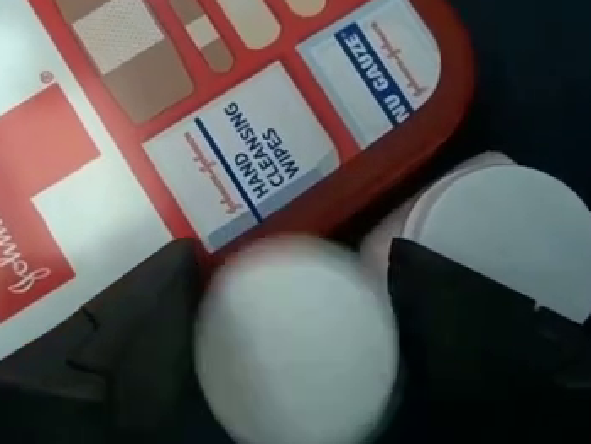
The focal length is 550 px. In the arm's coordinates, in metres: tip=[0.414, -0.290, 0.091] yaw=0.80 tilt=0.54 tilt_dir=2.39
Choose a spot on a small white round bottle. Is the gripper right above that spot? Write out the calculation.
Small white round bottle: pixel (299, 346)
Where the gripper would land: (303, 260)
Gap right in the image ≈ -0.002 m
Gap up in the image ≈ -0.015 m
Image right, in the arm's axes = (cos(yaw), sin(yaw)) = (cos(0.80), sin(0.80)) = (0.697, 0.717)
Image up, in the arm's axes = (-sin(yaw), cos(yaw)) = (-0.717, 0.697)
Move = gap right × image right + gap up × image up = -0.002 × (0.697, 0.717) + (-0.015) × (-0.717, 0.697) = (0.009, -0.012) m
New position = tip + move = (0.414, -0.290) + (0.009, -0.012) = (0.423, -0.302) m
Length of the move = √(0.009² + (-0.012)²) = 0.015 m
Lined up (within 0.02 m)? 0.015 < 0.02, so yes
